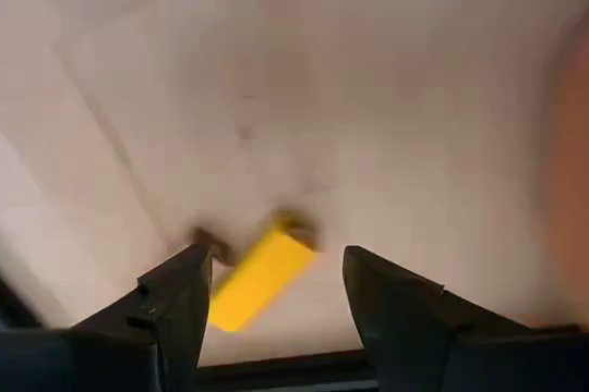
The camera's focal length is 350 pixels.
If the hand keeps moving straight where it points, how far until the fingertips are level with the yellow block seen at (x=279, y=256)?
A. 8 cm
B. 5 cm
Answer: B
